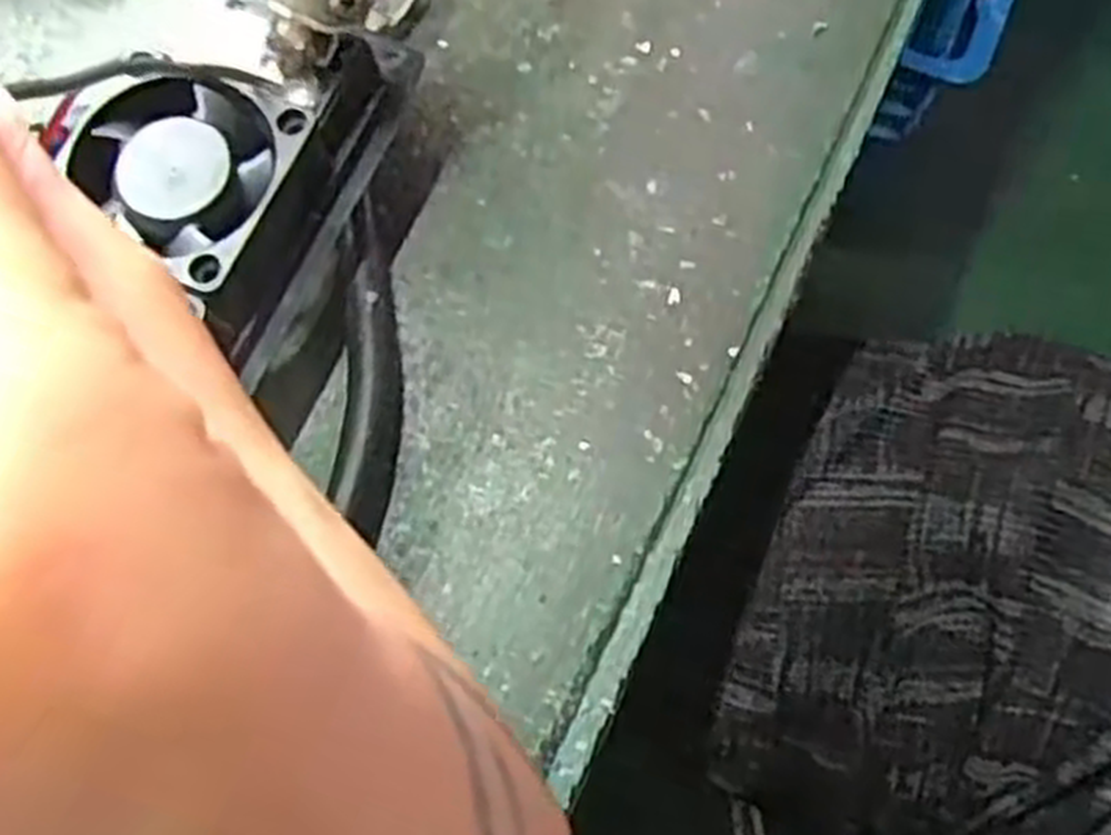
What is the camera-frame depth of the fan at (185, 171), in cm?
20.6
